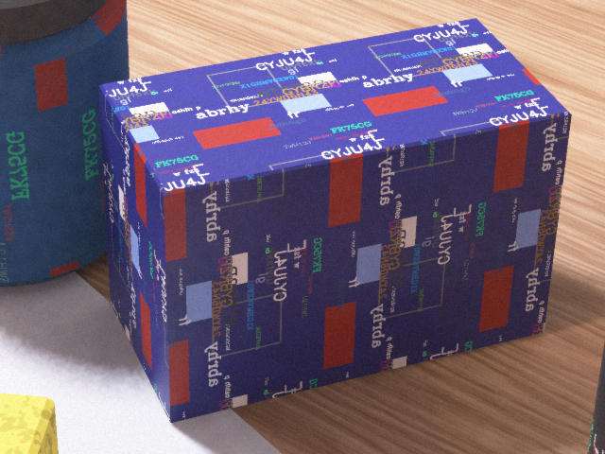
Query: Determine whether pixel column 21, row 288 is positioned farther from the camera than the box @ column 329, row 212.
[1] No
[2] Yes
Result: [2] Yes
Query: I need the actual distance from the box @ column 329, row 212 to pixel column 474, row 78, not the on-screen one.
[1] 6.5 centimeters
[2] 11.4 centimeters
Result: [1] 6.5 centimeters
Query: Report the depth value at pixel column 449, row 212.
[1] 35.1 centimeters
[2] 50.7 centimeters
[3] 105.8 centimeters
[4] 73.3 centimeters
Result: [2] 50.7 centimeters
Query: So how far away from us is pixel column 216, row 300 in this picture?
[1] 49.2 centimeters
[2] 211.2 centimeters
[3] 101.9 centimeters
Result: [1] 49.2 centimeters
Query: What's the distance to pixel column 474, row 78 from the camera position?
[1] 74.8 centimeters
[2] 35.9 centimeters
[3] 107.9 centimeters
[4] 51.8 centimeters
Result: [4] 51.8 centimeters
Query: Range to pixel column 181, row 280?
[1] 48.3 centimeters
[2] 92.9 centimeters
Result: [1] 48.3 centimeters
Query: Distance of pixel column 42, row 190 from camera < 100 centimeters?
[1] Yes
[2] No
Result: [1] Yes
